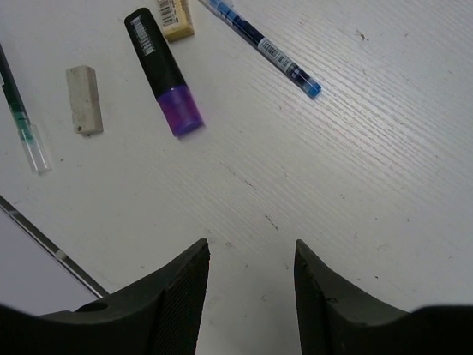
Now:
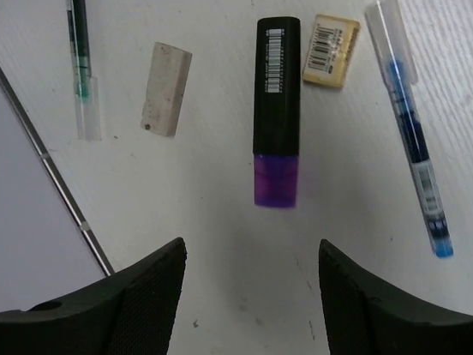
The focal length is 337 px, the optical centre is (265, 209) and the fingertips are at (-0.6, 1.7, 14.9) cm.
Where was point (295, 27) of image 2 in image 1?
[146, 11]
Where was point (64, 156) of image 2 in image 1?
[26, 200]
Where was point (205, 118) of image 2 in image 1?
[119, 106]
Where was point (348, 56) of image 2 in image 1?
[183, 7]
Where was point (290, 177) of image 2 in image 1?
[186, 100]
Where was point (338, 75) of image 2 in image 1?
[182, 20]
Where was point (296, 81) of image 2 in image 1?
[162, 40]
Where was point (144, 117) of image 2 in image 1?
[75, 123]
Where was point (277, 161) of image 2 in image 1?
[171, 93]
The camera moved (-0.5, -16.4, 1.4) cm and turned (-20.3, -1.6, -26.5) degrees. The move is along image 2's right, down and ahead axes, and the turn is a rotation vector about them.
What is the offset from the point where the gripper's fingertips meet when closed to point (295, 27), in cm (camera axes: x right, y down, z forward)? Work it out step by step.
In image 1: (146, 11)
Lens distortion: small
With the camera's turn undone = (146, 11) rotated by (20.3, 1.6, 26.5) degrees = (285, -248)
Disparity in y = -248 - 27 = -275 px
Pixels from centre = -248 - 209 = -457 px
Depth = (focal length * move down - pixels from centre * move ahead) / disparity = (337 * (-16.4) - (-457) * 1.4) / (-275) = (-5526.8 - (-639.8)) / (-275) = -4887 / (-275) = 17.8 cm
Right of the camera = (x - centre x) * depth / focal length = (295 - 265) * 17.8 / 337 = 1.6 cm
Down from the camera = (y - centre y) * depth / focal length = (27 - 209) * 17.8 / 337 = -9.6 cm
From the fingertips = (right, down, depth) - fingertips = (1.6, -9.6, 17.8) - (-0.6, 1.7, 14.9) = (2.2, -11.3, 2.9) cm
Would closing now pinch that exact spot? no
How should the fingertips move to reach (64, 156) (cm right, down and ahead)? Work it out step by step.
In image 1: (26, 200)
Lens distortion: small
With the camera's turn undone = (26, 200) rotated by (20.3, 1.6, 26.5) degrees = (69, -42)
Disparity in y = -42 - 156 = -198 px
Pixels from centre = -42 - 209 = -251 px
Depth = (focal length * move down - pixels from centre * move ahead) / disparity = (337 * (-16.4) - (-251) * 1.4) / (-198) = (-5526.8 - (-351.4)) / (-198) = -5175.4 / (-198) = 26.1 cm
Right of the camera: about -15.7 cm
Down from the camera: about -4.2 cm
From the fingertips = (right, down, depth) - fingertips = (-15.7, -4.2, 26.1) - (-0.6, 1.7, 14.9) = (-15.1, -5.9, 11.2) cm
Would closing now pinch that exact spot? no
